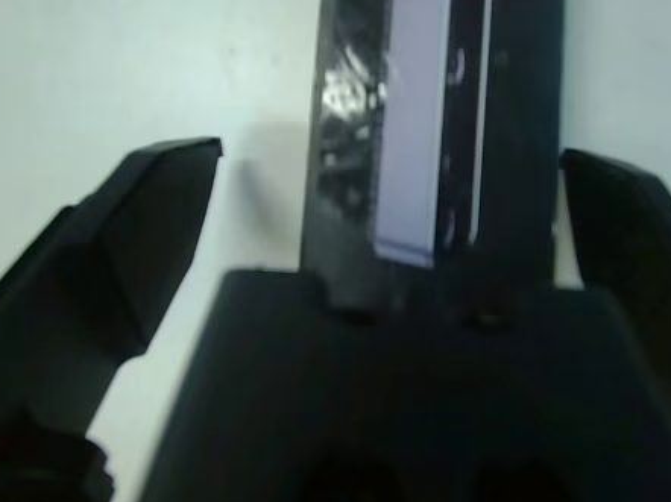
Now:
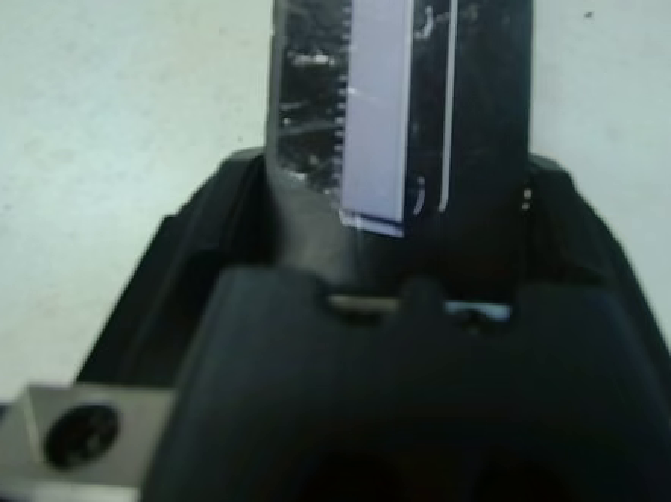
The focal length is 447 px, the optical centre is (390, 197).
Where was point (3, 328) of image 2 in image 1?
out of view
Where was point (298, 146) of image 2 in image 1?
moved
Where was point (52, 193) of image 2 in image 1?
out of view
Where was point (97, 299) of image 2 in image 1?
out of view
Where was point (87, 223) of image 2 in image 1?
out of view
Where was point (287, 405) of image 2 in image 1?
on the gripper
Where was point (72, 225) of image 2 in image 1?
out of view
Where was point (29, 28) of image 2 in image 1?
out of view
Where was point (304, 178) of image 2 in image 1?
moved
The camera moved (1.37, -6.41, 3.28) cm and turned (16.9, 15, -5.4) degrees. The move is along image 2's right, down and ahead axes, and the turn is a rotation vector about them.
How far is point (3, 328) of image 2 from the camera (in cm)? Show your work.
Same point in image 1: out of view, so can't triangulate
Depth by eye ≈ 10.1 cm
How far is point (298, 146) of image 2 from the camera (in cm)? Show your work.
Same point in image 1: it moved, so can't triangulate
Depth by eye ≈ 9.9 cm
